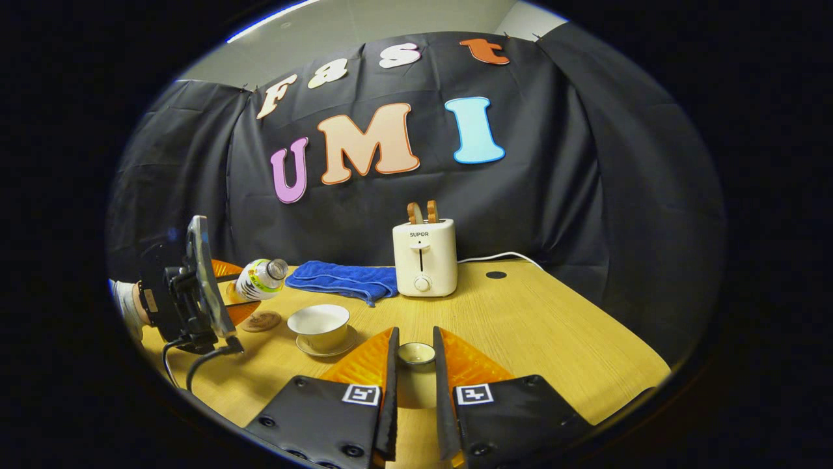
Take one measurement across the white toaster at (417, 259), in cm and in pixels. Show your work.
True size ≈ 12.7 cm
Edges: (395, 261), (456, 256)
Apparent size = √((456 - 395)² + (261 - 256)²) = 61 px
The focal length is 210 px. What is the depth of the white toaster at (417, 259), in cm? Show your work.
Depth = focal length · true size / apparent size = 210 · 12.7 / 61 = 43.7 cm
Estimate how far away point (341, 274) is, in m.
0.505
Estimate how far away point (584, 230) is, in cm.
53.1
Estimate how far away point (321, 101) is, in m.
0.684
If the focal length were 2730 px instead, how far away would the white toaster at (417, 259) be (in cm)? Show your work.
Depth = focal length · true size / apparent size = 2730 · 12.7 / 61 = 568.4 cm
